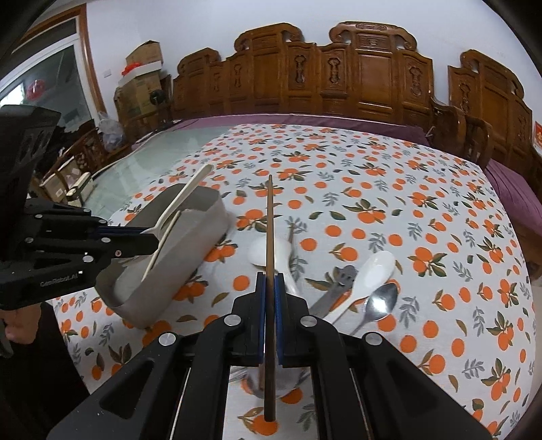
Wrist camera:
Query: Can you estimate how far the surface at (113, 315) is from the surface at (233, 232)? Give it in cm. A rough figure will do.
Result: 21
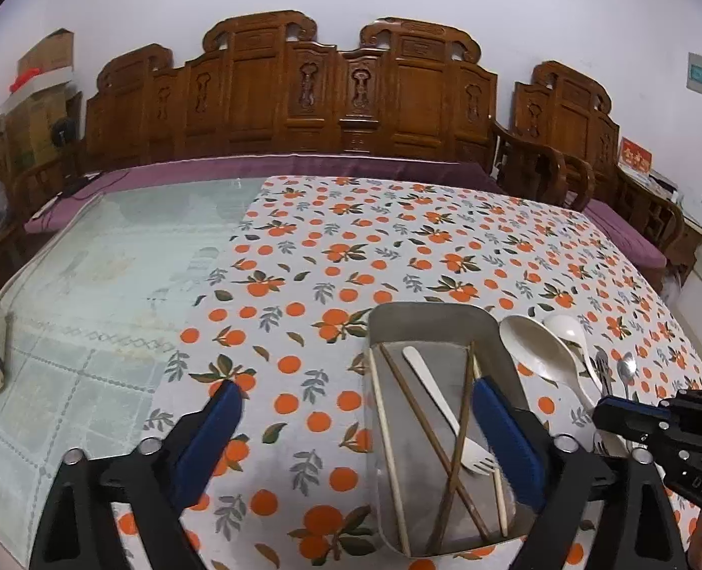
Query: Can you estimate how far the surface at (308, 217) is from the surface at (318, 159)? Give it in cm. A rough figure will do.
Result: 71
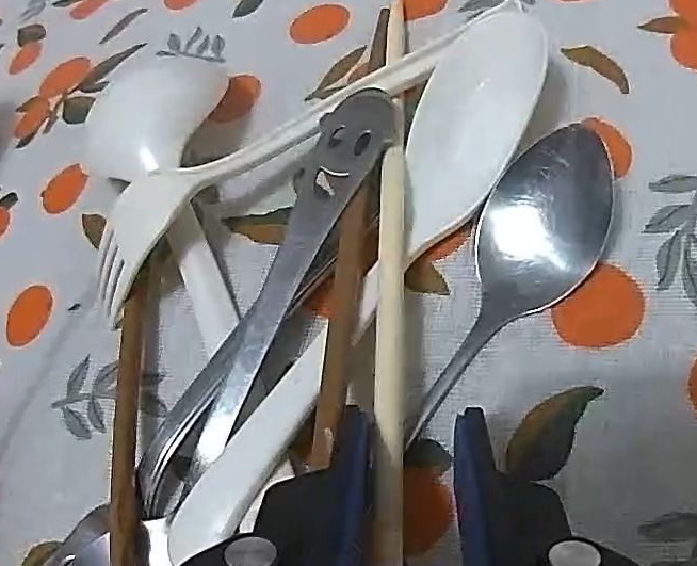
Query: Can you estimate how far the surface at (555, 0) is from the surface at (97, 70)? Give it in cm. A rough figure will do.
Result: 18
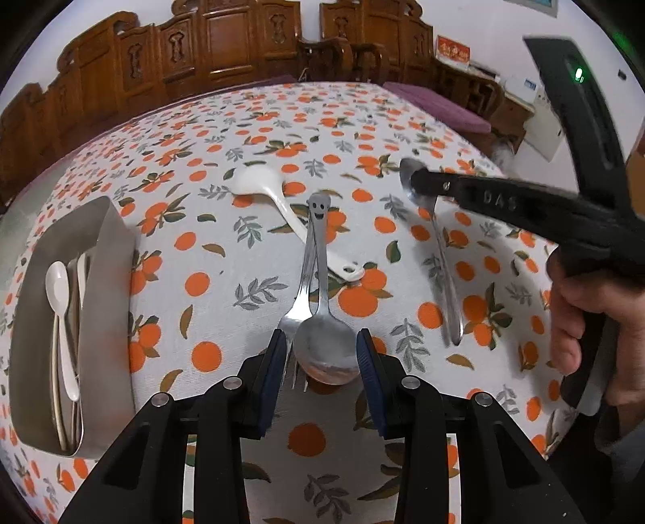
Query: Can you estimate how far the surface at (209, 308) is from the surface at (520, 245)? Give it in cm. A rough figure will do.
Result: 32
